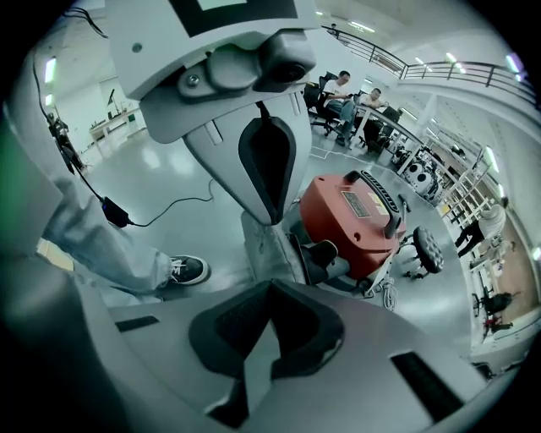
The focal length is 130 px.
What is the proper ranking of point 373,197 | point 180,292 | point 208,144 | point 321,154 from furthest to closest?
point 321,154
point 180,292
point 373,197
point 208,144

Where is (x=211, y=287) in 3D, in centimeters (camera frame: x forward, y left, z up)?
(41.9, 22.6, -27.1)

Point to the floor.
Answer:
(161, 182)

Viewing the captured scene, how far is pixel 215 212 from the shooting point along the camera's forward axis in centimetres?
61.0

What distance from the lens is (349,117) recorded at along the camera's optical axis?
1275 millimetres

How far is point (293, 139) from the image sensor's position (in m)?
0.10

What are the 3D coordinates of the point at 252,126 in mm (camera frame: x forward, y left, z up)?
(83, 14, 66)

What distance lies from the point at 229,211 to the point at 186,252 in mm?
280

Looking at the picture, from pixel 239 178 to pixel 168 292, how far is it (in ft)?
1.85

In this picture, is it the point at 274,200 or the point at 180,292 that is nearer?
the point at 274,200

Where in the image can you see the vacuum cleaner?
(351, 224)

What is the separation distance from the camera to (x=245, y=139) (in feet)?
0.28

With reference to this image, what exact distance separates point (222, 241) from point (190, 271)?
0.18 meters

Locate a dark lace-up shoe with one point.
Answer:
(188, 271)

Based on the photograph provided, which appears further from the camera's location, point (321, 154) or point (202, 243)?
point (321, 154)

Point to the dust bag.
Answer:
(260, 246)

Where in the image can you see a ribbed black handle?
[390, 204]

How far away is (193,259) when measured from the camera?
16.98 inches

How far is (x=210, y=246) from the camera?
20.10 inches

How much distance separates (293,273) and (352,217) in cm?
12.2

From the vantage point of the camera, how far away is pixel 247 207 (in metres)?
0.11

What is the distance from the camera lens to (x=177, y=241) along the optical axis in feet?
1.62

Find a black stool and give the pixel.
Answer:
(427, 249)
